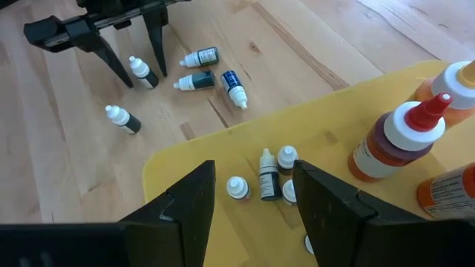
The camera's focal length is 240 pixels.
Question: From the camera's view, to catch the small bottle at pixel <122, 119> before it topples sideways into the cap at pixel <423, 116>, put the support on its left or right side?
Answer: right

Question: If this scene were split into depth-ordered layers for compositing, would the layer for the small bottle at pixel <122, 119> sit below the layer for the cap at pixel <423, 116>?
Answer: yes

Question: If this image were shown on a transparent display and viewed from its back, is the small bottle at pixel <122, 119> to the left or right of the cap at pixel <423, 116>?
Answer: right

